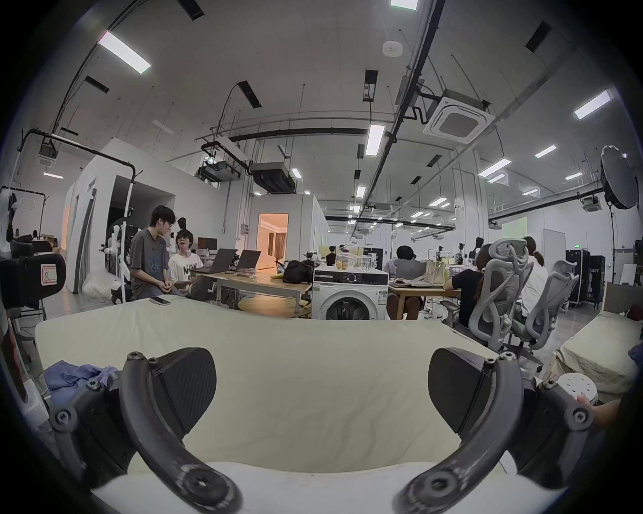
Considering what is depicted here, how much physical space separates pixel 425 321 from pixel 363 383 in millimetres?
769

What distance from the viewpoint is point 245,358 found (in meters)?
0.56

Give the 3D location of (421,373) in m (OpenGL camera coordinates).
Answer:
(0.329, -0.380, -0.494)

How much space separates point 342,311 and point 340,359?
32.48 inches

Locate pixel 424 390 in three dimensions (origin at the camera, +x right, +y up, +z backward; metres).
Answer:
(0.292, -0.378, -0.405)

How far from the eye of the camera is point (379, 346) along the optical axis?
0.72 m

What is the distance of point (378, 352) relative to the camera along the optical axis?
2.182ft

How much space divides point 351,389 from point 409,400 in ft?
0.54

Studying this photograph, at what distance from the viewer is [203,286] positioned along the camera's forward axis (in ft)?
4.81

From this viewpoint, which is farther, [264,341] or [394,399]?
[264,341]

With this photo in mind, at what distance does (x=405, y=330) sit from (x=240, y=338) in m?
0.80

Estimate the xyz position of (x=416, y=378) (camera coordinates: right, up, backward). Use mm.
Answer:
(296, -378, -466)

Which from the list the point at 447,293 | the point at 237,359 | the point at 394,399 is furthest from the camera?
the point at 447,293

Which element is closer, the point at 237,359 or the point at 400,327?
the point at 237,359

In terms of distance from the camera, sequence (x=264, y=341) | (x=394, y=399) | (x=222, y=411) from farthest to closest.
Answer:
(x=264, y=341), (x=394, y=399), (x=222, y=411)

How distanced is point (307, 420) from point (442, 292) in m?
1.35

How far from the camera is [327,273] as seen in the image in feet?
4.61

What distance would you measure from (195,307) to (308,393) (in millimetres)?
914

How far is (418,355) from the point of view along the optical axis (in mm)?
612

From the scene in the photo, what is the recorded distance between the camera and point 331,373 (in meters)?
0.53

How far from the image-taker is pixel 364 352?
664 mm

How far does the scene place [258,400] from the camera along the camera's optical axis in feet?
1.20

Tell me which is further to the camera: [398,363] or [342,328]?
[342,328]
